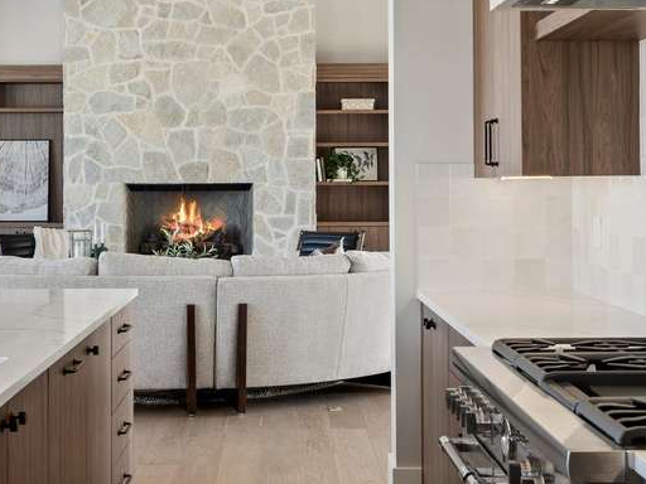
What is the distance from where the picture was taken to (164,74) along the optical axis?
324 inches

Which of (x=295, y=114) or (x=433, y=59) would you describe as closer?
(x=433, y=59)

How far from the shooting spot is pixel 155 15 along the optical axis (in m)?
8.21

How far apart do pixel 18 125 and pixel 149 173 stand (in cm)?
150

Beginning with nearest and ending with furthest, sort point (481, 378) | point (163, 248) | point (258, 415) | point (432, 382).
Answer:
point (481, 378) < point (432, 382) < point (258, 415) < point (163, 248)

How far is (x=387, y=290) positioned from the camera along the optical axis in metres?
5.44

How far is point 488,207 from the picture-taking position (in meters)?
3.49

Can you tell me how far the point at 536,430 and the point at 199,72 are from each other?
23.1ft

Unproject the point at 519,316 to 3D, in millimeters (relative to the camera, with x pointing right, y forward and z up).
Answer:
(594, 2842, -225)

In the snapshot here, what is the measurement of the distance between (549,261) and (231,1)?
5.56 meters

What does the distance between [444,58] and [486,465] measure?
1.81 m

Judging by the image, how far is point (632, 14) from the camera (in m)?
2.32

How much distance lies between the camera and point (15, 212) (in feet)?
27.9

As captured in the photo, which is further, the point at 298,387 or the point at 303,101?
the point at 303,101

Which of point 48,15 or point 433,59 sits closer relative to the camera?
point 433,59

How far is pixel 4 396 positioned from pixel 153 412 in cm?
341

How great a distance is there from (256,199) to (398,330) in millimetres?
4907

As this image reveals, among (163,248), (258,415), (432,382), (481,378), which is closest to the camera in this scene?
(481,378)

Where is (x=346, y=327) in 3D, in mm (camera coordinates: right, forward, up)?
(128, 5264, -480)

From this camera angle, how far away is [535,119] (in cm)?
284

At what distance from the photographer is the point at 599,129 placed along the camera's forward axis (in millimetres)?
2854

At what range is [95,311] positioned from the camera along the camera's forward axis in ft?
9.11

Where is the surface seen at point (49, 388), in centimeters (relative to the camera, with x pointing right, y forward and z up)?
(-67, 222, -36)
